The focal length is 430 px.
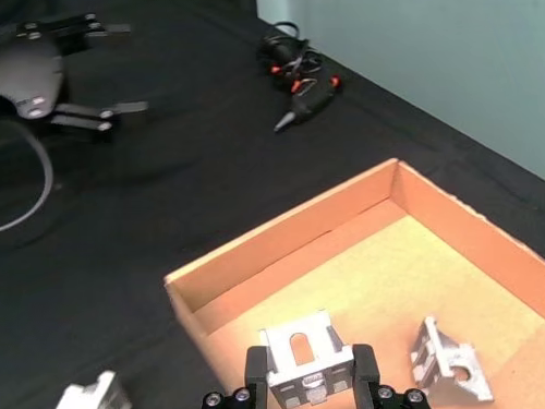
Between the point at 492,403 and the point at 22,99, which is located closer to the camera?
the point at 492,403

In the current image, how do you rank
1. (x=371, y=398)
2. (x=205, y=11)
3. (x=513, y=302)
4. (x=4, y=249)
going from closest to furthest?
(x=371, y=398)
(x=513, y=302)
(x=4, y=249)
(x=205, y=11)

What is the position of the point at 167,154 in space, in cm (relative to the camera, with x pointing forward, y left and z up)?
(41.5, 10.1, 4.8)

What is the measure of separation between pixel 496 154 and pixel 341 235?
0.191m

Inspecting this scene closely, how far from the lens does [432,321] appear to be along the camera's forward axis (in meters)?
0.232

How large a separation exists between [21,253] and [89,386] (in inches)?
5.39

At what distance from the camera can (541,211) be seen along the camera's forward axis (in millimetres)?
355

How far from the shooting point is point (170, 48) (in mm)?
580

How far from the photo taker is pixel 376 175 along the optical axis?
1.095 ft

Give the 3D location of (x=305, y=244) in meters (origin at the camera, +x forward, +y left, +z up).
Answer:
(0.328, -0.026, -0.031)

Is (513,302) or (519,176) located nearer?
(513,302)

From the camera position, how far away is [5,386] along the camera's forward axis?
0.254 m

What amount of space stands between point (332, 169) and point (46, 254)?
0.818 ft

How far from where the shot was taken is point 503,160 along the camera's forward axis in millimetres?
402

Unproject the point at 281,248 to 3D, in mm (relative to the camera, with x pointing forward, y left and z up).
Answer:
(311, -7, -32)

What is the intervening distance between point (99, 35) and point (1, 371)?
24.1 cm

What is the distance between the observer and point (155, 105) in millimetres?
478

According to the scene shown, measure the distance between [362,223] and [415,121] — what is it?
0.169 meters

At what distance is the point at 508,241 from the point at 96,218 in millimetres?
310

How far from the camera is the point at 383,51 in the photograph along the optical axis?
2.805 ft

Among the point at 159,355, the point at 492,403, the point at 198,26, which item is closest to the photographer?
the point at 492,403

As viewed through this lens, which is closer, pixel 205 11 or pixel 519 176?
pixel 519 176

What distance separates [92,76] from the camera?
1.723ft
